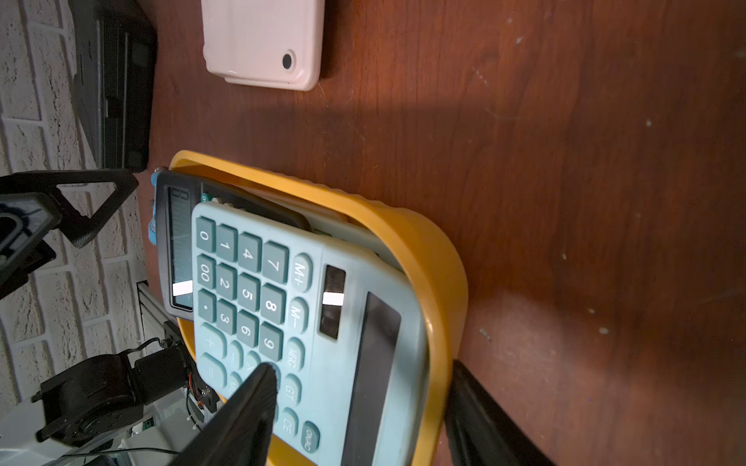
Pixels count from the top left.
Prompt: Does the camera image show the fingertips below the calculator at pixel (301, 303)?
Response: yes

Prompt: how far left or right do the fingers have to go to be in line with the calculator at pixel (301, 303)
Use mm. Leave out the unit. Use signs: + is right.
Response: -28

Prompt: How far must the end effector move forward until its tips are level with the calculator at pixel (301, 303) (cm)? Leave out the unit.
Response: 3.1

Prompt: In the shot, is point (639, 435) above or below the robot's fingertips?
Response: below

